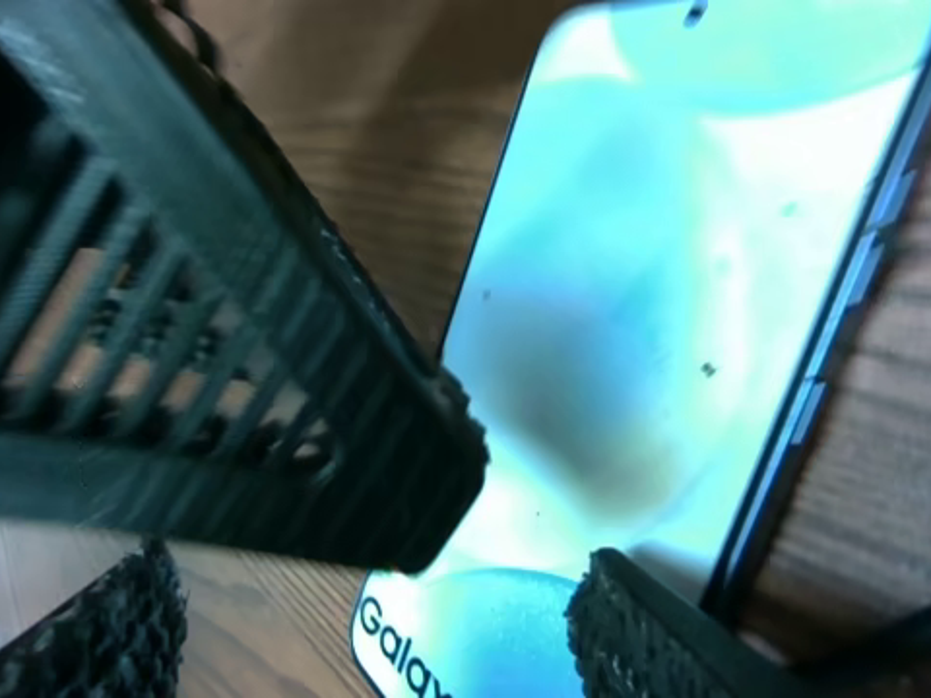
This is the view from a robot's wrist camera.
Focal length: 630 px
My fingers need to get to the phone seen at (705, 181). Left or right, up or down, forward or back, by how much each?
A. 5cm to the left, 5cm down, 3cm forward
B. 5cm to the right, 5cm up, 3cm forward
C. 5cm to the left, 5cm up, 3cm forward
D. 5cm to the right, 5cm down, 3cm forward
B
